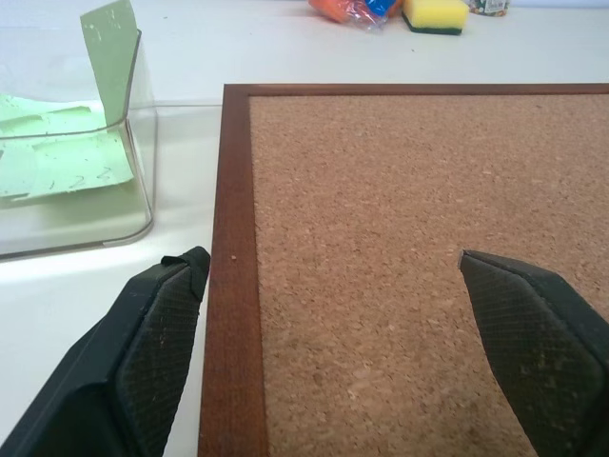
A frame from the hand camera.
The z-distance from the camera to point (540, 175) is 0.206m.
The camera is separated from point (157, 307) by 0.071m.
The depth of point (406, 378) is 0.113m.
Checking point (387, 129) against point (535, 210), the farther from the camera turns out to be point (387, 129).
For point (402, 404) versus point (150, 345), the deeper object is point (402, 404).
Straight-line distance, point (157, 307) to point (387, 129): 0.198m.
